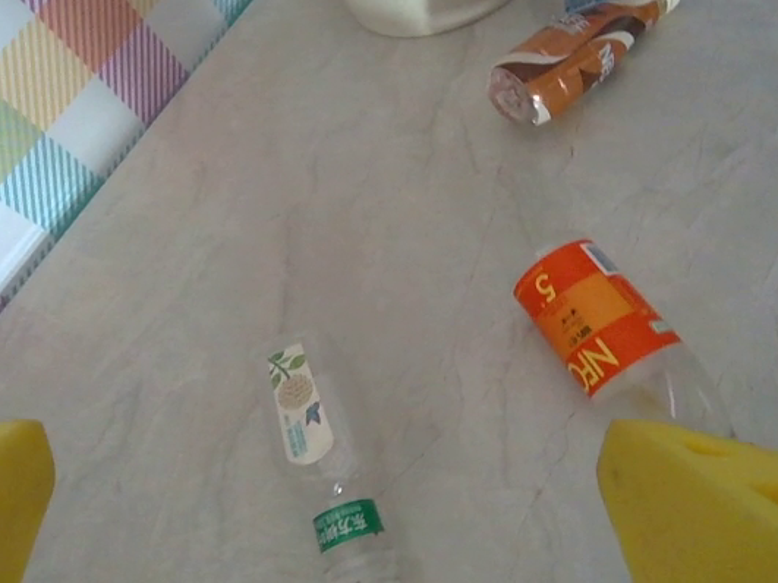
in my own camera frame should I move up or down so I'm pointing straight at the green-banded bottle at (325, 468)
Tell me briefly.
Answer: Go down to aim at the green-banded bottle at (325, 468).
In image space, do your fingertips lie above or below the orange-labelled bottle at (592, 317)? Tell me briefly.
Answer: The fingertips appear below the orange-labelled bottle at (592, 317) in the 2D image.
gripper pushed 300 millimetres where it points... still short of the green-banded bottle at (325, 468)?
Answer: no
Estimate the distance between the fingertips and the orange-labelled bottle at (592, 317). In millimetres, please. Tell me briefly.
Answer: The orange-labelled bottle at (592, 317) is 264 millimetres away.
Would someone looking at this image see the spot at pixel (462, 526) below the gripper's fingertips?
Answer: Yes.
